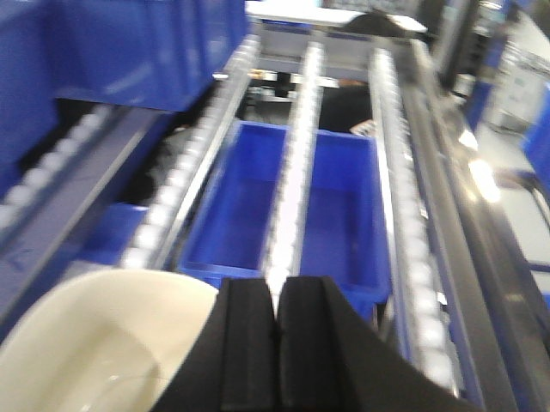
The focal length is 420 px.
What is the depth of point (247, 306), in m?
0.098
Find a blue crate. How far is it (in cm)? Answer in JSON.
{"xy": [143, 53], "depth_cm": 55.2}
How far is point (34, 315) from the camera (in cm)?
25.8
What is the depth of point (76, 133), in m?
0.601
